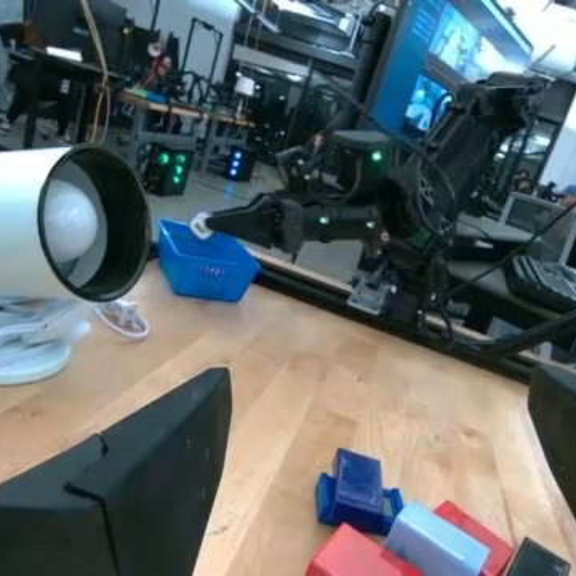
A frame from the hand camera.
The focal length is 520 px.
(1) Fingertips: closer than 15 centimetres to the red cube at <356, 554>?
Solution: nope
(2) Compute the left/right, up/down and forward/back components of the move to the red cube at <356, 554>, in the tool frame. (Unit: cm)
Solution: It's 0.4 centimetres right, 18.5 centimetres down and 13.0 centimetres forward in the gripper's frame.
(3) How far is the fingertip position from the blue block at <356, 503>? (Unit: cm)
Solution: Estimated at 25.4 centimetres.
